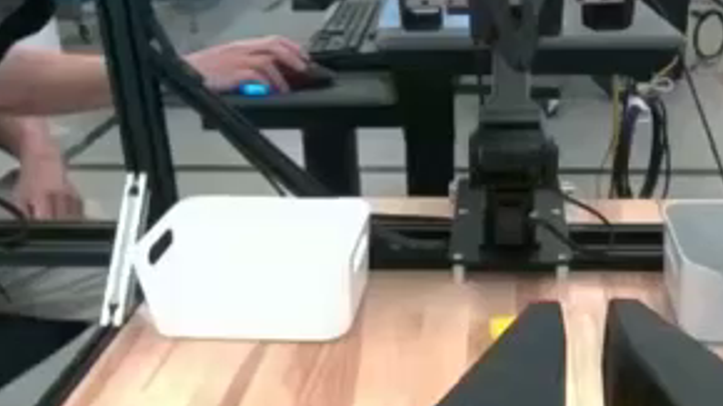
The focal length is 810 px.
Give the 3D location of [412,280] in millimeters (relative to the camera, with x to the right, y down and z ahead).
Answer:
(56, 79, 839)

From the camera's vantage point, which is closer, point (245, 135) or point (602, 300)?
point (602, 300)

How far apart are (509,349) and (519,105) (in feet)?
2.379

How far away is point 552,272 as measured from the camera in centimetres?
82.5

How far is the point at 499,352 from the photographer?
0.086m

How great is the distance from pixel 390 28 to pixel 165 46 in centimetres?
49.9

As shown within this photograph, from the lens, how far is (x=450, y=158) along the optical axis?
1235mm

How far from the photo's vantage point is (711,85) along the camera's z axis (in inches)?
159.29

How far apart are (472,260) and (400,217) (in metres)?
0.137

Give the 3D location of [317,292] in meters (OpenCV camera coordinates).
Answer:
(-0.034, 0.077, 0.716)

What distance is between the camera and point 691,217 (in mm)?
761

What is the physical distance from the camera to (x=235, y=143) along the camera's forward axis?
84.9cm

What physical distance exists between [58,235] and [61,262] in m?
0.045

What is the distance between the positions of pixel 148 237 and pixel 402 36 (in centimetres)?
56.1

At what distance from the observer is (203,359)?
0.748 metres

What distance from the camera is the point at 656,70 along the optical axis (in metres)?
1.141

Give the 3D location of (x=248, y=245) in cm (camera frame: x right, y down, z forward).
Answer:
(-10.7, 4.2, 83.9)

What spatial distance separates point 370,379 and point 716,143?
3.023 meters

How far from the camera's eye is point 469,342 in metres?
0.730
